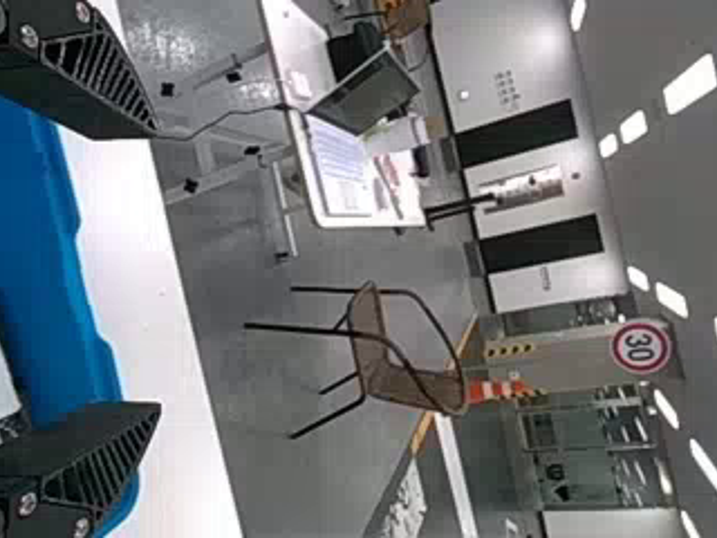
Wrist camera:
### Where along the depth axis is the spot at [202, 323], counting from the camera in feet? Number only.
5.6

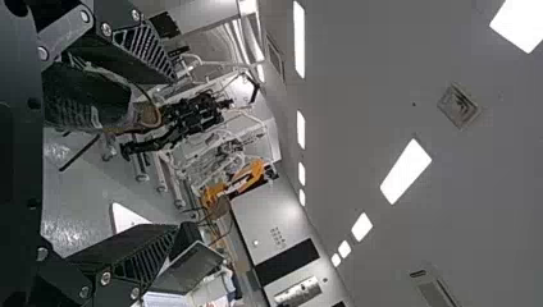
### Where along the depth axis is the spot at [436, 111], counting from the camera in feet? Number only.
7.2

